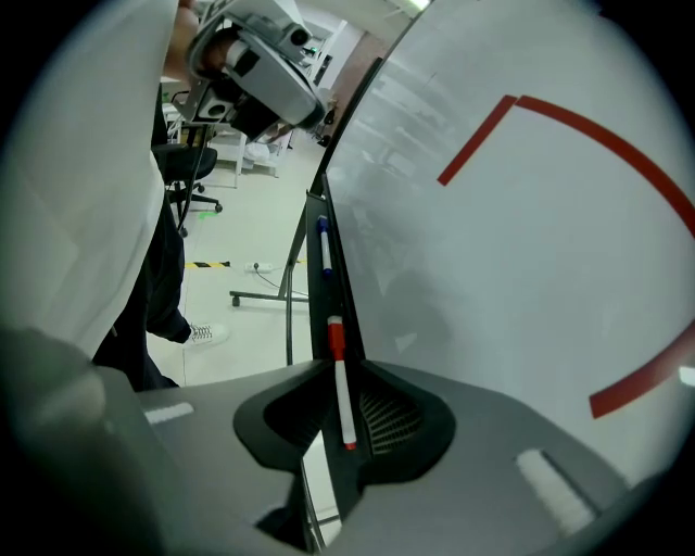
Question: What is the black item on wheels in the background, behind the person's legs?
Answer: It is an office chair.

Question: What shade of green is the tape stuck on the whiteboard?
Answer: The tape on the whiteboard is red, not green.

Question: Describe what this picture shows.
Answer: A gripper is positioned around a marker on the ledge of a whiteboard, with a person standing alongside in a bright indoor workspace.

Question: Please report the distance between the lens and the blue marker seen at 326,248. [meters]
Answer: 0.212

